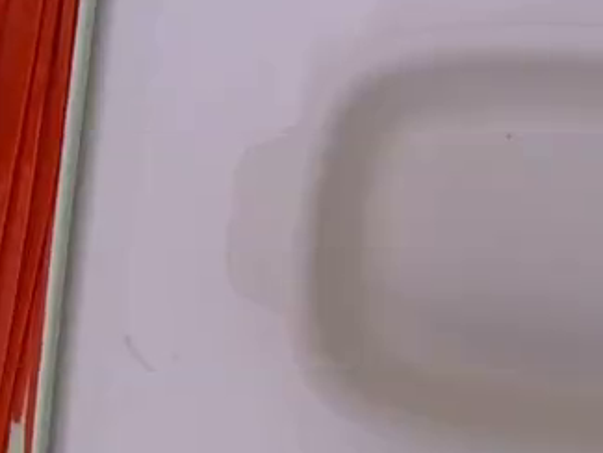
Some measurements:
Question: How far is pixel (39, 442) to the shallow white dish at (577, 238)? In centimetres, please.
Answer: Around 23.8 centimetres.

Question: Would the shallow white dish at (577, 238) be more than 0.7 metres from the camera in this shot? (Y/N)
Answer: N.

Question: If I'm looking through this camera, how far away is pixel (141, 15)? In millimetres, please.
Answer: Around 327 millimetres.

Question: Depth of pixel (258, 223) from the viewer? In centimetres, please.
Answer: Around 26.6 centimetres.

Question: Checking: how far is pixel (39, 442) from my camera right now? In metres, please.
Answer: Around 0.316 metres.

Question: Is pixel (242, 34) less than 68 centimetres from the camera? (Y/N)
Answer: Y.

